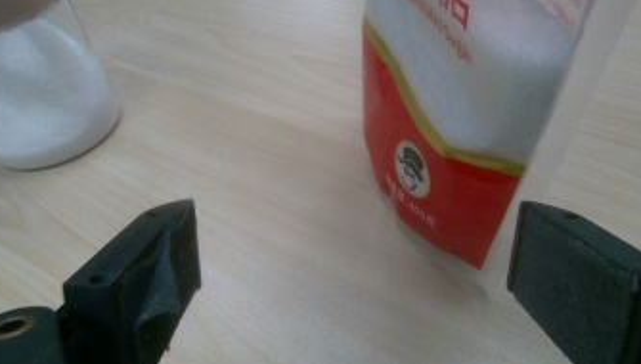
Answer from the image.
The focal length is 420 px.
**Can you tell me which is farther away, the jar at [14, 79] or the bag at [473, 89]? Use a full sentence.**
Between the jar at [14, 79] and the bag at [473, 89], the one lying at greater depth is the jar.

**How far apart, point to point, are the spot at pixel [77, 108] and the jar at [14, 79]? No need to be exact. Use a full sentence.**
The spot at pixel [77, 108] and the jar at [14, 79] sit about 0.03 meters from each other.

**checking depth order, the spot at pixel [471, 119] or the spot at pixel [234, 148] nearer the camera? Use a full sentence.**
Looking at the spot at pixel [471, 119] and the spot at pixel [234, 148], what sits nearer the lens is the spot at pixel [471, 119].

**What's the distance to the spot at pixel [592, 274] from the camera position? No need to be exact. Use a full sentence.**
The spot at pixel [592, 274] has a depth from the camera of 0.07 meters.

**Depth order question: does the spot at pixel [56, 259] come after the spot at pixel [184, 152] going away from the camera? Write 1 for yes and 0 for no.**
0

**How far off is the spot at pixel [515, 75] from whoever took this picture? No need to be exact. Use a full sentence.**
From where the picture was taken, the spot at pixel [515, 75] is about 0.10 meters away.

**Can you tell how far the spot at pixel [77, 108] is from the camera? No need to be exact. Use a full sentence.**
Along the camera's viewing axis, the spot at pixel [77, 108] is 0.22 meters out.

